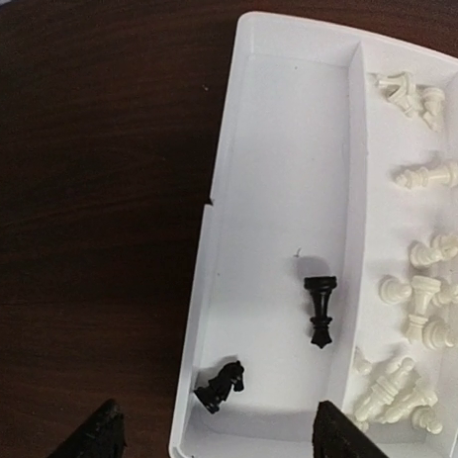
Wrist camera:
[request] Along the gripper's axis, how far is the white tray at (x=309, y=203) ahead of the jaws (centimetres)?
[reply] 12.7
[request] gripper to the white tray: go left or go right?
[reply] right
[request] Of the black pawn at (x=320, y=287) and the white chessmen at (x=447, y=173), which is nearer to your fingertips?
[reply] black pawn
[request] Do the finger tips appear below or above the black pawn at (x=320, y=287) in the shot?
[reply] below
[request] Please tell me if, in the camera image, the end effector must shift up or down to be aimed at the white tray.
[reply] up
